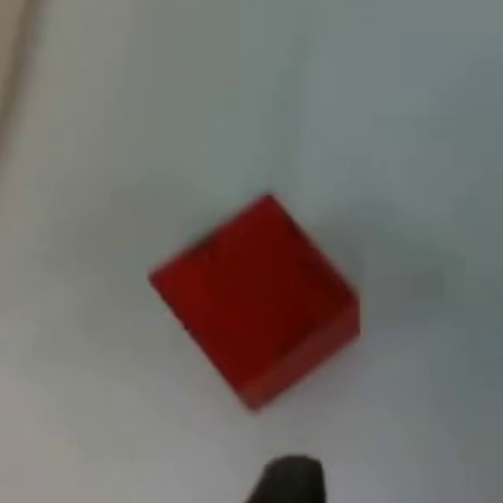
Q: Compared to 3 centimeters, is the red block seen at (256, 301) wider? Answer yes or no.
A: yes
Q: Give the depth of the red block seen at (256, 301) relative to the camera. Report lengths in cm.
A: The camera is 32.3 centimeters from the red block seen at (256, 301).
